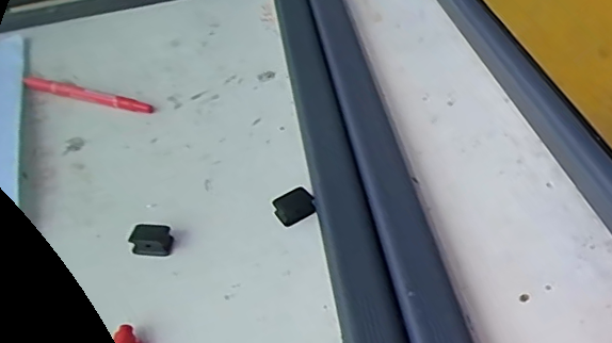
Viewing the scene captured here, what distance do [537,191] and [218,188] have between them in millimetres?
192

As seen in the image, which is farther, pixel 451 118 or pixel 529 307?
pixel 451 118

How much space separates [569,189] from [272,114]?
0.198m

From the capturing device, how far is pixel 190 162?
39.5 centimetres

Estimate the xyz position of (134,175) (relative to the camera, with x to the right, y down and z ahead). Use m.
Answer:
(-0.111, 0.002, 0.391)

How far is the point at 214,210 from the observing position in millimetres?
363

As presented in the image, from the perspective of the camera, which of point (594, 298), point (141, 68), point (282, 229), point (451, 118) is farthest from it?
point (141, 68)

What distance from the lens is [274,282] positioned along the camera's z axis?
0.324 m

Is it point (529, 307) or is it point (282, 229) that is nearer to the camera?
point (529, 307)

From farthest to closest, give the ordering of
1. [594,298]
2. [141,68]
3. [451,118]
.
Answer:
1. [141,68]
2. [451,118]
3. [594,298]

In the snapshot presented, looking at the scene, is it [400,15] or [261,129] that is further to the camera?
[400,15]

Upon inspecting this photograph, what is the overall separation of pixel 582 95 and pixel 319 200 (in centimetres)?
177.8

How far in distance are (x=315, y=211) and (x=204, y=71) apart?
0.577ft

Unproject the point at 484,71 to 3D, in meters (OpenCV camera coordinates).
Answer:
(0.129, -0.072, 0.434)

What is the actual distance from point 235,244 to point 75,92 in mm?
207

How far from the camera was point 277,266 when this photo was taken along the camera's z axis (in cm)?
33.0

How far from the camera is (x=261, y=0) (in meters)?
0.543

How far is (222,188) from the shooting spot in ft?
1.236

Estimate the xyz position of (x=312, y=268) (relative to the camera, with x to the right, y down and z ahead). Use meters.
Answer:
(0.004, 0.053, 0.325)

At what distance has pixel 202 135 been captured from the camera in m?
0.415

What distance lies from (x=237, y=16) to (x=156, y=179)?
0.672ft

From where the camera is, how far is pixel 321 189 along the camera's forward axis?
0.364 meters

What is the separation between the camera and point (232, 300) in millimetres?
317
